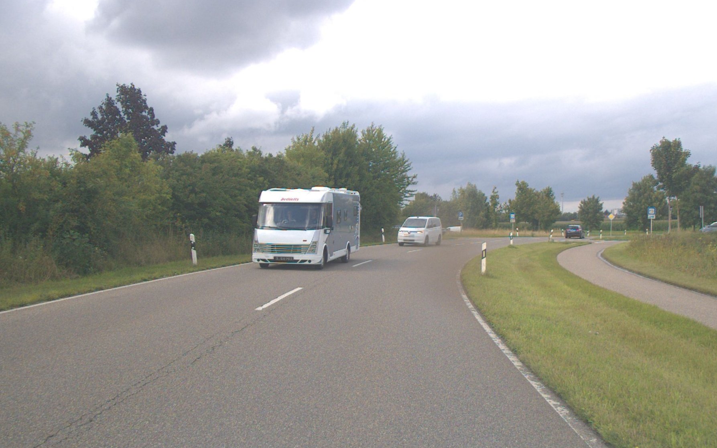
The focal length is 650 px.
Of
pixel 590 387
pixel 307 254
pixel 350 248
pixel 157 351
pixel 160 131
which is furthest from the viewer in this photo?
pixel 160 131

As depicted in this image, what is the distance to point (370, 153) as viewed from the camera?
54.5 meters

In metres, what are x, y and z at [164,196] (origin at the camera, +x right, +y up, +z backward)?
(-7.57, 1.01, -25.48)

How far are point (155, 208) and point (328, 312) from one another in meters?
15.9

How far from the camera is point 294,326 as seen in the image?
9.66 meters

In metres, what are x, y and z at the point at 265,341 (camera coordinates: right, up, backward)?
(-1.19, -1.44, -8.36)

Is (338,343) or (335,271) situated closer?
(338,343)

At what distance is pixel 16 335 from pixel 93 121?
30.7 metres

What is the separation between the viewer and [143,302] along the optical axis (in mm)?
11710

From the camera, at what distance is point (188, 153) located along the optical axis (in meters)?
31.3

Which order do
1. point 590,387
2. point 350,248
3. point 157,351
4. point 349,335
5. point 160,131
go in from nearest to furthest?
1. point 590,387
2. point 157,351
3. point 349,335
4. point 350,248
5. point 160,131

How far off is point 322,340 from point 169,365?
7.39ft

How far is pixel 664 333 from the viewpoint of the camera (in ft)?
32.0

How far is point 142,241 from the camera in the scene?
72.8 ft

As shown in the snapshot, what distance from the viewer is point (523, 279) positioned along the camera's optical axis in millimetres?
19360

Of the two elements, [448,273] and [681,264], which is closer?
[448,273]

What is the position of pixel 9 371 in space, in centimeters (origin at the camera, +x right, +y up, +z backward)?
(-341, -137, -642)

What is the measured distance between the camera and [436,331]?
30.8 ft

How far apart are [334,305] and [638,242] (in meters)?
29.1

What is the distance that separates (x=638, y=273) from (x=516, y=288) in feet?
29.0

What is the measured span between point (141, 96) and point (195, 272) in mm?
22234

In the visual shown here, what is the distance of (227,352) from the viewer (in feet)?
25.0

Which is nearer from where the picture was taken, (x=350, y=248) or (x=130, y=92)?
(x=350, y=248)
